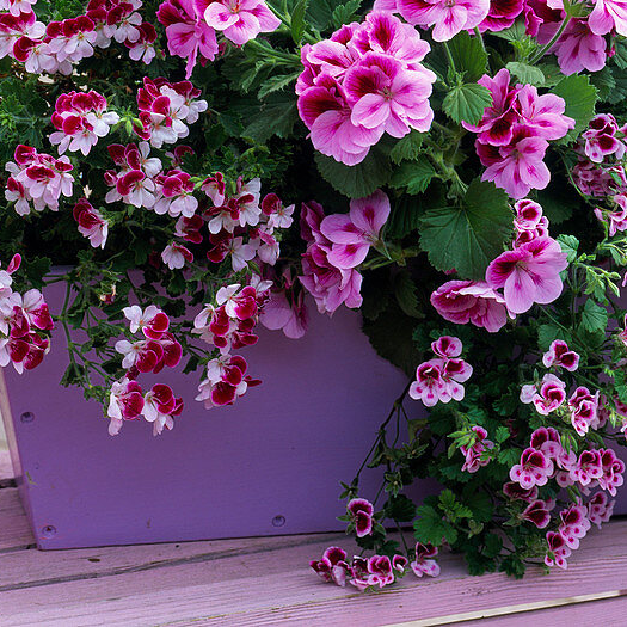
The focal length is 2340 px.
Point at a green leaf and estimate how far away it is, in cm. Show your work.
Position in the image: (468, 231)
Endpoints: (432, 263), (506, 197)
Size in the image = sqrt((506 - 432)^2 + (263 - 197)^2) = 99 px
True size: about 5.6 cm
Depth = focal length * true size / size in the image = 2340 * 5.6 / 99 = 132.4 cm
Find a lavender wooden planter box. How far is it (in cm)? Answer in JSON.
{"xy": [270, 452], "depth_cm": 146.9}
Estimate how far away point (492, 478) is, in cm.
139.6
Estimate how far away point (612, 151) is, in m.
1.379
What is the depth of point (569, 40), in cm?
138.3
